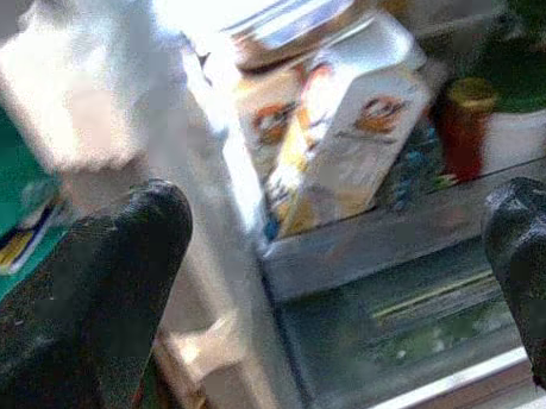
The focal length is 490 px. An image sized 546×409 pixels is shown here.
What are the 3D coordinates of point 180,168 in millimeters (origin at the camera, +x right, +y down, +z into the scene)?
(-34, -14, 182)

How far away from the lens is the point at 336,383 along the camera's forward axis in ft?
1.490

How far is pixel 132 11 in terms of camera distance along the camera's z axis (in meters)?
0.152

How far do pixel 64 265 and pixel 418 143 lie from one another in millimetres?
367

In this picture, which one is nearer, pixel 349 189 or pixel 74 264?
pixel 74 264

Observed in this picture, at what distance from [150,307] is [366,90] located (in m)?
0.280

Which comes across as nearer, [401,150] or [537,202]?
[537,202]

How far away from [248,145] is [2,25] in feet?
1.085

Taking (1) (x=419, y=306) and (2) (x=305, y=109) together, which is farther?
(1) (x=419, y=306)

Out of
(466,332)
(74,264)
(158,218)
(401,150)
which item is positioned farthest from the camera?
(466,332)

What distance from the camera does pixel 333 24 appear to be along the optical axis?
33.1 cm

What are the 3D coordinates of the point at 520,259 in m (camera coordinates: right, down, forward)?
(0.044, 0.010, 0.083)

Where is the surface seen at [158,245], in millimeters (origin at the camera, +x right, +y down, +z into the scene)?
(-21, 7, 91)

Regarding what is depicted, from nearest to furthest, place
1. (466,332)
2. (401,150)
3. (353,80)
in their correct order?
(353,80) < (401,150) < (466,332)

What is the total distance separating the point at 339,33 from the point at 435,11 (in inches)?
4.26

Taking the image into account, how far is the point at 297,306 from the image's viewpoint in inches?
19.75

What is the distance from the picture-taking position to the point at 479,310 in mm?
476

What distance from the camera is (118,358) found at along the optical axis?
0.073 meters

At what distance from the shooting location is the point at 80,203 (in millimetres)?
158

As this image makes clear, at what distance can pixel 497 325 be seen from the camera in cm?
46.7

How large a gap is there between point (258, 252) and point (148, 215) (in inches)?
13.26

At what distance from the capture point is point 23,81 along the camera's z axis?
0.415ft

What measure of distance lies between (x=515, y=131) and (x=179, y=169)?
0.352 meters
